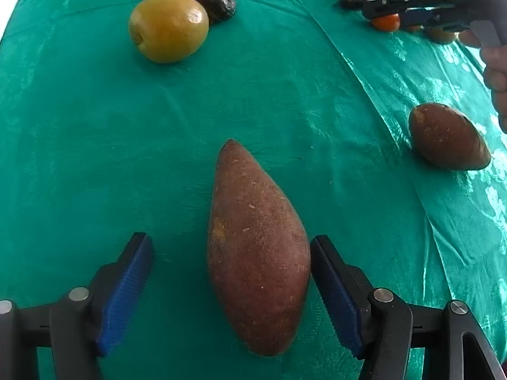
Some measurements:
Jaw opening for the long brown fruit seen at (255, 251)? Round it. 4 centimeters.
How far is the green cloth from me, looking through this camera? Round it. 14 centimeters.
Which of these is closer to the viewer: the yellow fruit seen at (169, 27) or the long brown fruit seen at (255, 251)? The long brown fruit.
